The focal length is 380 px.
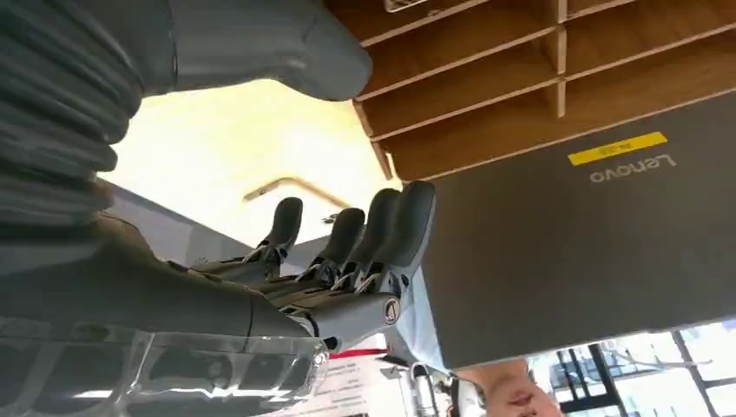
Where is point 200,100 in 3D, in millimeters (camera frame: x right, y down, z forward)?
(-142, -94, 316)

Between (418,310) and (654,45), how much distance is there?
2.510 feet

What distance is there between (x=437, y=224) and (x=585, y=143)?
0.474 feet

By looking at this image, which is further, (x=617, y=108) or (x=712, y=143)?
(x=712, y=143)

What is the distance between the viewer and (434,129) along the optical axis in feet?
0.75

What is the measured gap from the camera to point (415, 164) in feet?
0.73

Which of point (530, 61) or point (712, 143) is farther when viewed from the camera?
point (712, 143)

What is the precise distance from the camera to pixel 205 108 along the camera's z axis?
326 mm

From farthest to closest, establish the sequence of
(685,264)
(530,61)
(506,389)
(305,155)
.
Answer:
(506,389), (305,155), (685,264), (530,61)

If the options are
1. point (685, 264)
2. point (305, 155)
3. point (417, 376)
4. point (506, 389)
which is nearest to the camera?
point (685, 264)

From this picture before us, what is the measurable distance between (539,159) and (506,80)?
0.15 metres

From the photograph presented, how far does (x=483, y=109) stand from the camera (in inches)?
8.82

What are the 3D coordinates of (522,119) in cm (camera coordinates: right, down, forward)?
(8.9, -5.3, 21.5)

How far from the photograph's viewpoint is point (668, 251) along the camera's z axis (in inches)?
10.03

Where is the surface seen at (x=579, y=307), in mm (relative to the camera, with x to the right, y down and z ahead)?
(141, 65, 250)

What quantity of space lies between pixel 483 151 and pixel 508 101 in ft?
0.12

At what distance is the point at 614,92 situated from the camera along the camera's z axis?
0.678ft

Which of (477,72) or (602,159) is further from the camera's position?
(602,159)

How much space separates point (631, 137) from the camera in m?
0.31

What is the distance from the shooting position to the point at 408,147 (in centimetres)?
22.9

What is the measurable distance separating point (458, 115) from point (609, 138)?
0.17 metres

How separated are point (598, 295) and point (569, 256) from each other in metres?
0.03

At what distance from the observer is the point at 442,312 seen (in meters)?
0.27
